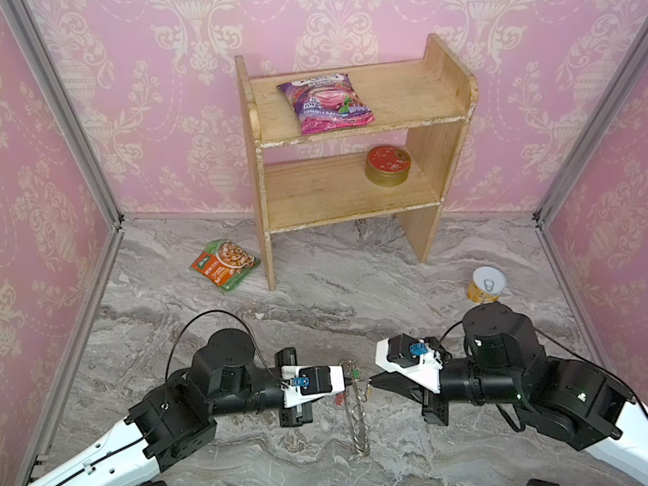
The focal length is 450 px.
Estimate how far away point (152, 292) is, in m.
1.075
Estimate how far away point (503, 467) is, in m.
0.820
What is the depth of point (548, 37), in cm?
89.6
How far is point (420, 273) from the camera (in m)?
1.115
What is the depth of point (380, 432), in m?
0.858
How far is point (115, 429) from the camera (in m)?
0.500
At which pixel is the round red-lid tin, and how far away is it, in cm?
(385, 165), 98.9 cm
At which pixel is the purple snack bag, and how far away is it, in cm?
(322, 103), 77.0 cm
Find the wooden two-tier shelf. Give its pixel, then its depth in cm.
(435, 98), 83.7 cm
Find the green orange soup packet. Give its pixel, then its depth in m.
(224, 264), 1.107 m
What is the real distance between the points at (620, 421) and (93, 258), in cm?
115.0
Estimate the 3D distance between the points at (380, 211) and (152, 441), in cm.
63.8
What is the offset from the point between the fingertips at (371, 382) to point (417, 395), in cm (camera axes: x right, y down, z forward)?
5.2, 0.4, -5.2
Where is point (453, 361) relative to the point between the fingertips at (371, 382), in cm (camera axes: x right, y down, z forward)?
9.4, -4.6, -7.1
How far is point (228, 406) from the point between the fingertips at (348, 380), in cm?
17.9
